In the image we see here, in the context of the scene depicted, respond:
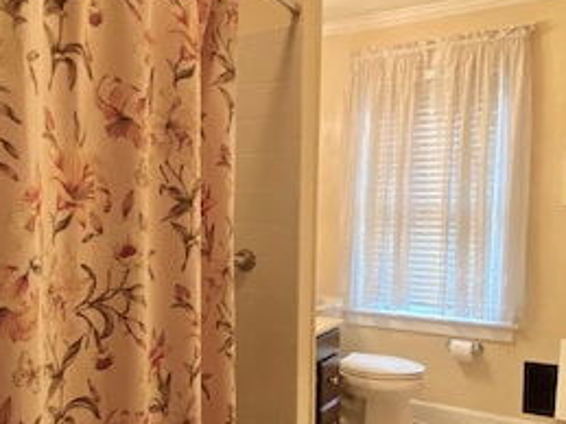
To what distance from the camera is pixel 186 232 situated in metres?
1.08

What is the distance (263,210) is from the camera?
1.67 meters

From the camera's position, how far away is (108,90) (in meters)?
0.97

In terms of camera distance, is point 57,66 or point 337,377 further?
point 337,377

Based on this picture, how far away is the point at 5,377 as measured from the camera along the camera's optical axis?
0.70 metres

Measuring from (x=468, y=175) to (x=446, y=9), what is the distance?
3.12ft

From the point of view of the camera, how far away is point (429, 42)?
3.35m

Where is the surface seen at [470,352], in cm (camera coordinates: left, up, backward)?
(-106, -82, -320)

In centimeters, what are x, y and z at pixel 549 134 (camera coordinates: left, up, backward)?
(-140, 40, -312)

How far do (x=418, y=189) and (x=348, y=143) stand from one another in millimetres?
521

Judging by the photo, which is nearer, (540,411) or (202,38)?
(202,38)

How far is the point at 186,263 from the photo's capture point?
1.07 metres

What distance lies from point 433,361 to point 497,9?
201 centimetres

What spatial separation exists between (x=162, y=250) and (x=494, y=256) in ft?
8.36

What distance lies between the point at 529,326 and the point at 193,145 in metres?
2.67

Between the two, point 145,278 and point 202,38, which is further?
point 202,38

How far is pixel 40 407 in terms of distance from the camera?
737 mm

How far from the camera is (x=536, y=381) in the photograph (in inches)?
123

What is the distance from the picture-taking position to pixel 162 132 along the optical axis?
3.57 ft

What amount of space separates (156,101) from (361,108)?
2.55m

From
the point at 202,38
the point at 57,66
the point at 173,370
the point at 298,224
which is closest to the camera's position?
the point at 57,66

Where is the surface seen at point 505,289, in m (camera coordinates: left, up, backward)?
(-1.21, -0.44, -3.13)

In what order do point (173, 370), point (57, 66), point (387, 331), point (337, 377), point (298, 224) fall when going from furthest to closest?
point (387, 331), point (337, 377), point (298, 224), point (173, 370), point (57, 66)
